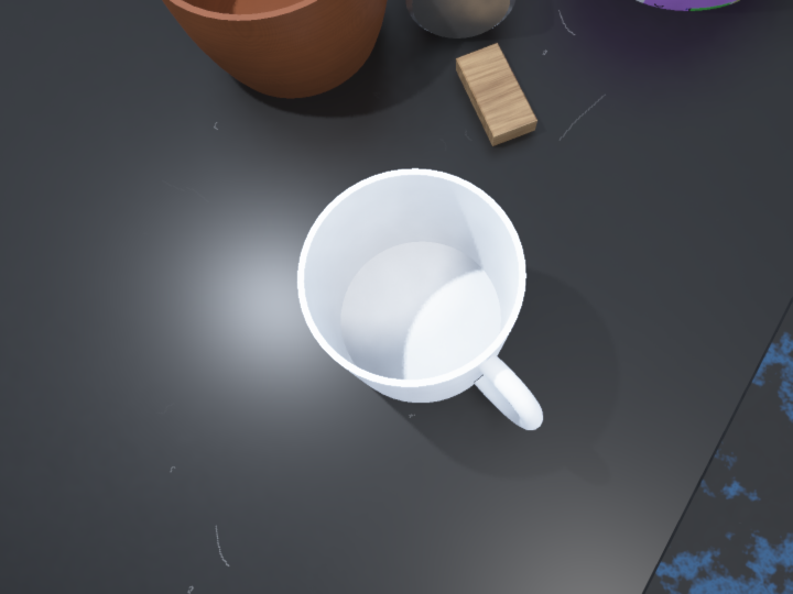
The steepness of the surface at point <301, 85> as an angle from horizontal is 75°.
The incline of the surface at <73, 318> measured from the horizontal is 0°.
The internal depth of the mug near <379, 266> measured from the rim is 0.081 meters.
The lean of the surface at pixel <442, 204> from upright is 0°.
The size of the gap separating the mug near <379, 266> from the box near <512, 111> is 0.068 meters.
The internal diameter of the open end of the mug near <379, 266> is 0.092 meters.
